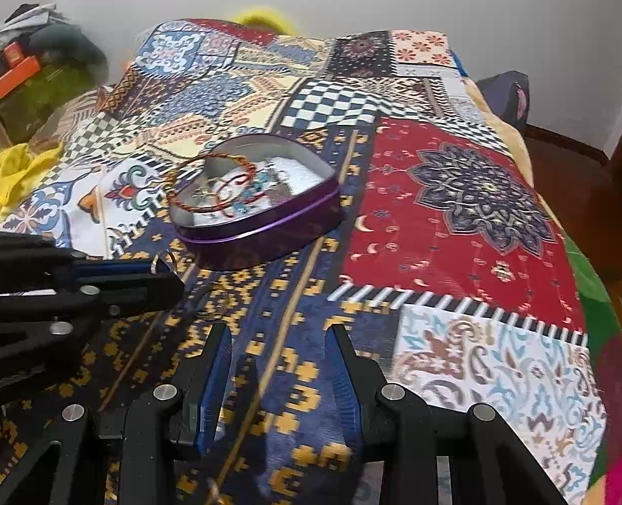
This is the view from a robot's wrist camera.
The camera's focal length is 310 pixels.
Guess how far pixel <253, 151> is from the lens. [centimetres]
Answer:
About 21.6cm.
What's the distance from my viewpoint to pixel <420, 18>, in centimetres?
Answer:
Its depth is about 99.3cm.
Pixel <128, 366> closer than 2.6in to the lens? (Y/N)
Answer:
N.
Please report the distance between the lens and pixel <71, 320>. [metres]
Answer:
It's about 0.081m away.
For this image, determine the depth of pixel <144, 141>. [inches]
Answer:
Depth: 11.1in.
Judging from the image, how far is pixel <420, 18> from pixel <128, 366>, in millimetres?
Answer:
Estimated: 1481mm.
